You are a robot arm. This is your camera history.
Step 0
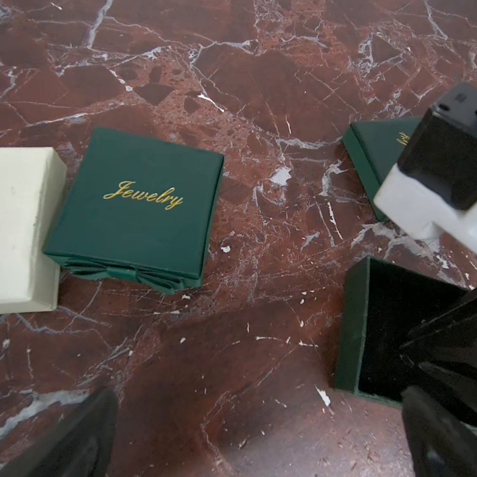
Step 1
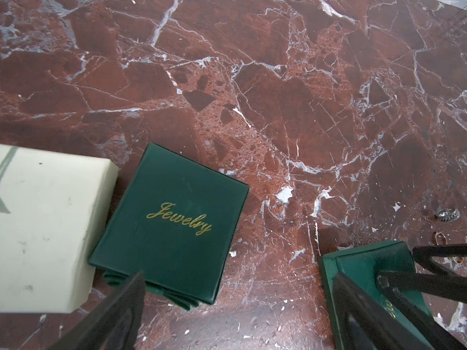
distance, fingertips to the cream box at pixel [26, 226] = 12.8 centimetres
